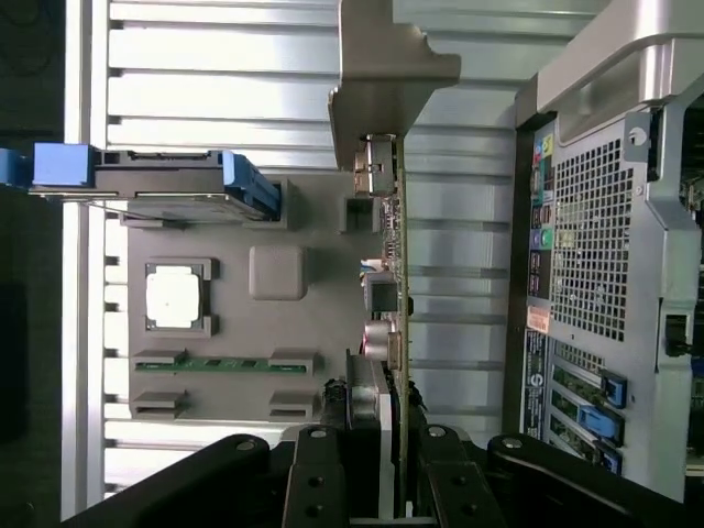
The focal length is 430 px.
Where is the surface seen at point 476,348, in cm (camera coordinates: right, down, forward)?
(10.7, 6.7, 36.7)

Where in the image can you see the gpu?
(398, 274)

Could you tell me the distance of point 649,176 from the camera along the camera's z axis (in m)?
0.212

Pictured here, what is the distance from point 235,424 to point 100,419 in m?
0.118

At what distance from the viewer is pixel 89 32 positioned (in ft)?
1.207

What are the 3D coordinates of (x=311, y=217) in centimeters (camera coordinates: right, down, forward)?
(-3.3, -4.3, 36.0)

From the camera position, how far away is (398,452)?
0.115 meters

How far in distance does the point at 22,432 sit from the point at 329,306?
4.528ft

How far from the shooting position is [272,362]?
1.117 feet

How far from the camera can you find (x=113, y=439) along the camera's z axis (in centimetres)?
37.4

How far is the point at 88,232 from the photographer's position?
14.62 inches

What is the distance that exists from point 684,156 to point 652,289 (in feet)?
0.688

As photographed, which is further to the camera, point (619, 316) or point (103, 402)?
point (103, 402)

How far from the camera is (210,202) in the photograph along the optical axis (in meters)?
0.226

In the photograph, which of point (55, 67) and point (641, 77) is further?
point (55, 67)

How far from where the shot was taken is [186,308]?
34.7 centimetres

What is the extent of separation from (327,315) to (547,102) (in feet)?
0.744

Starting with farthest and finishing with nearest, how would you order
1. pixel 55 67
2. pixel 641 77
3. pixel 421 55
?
pixel 55 67 > pixel 641 77 > pixel 421 55
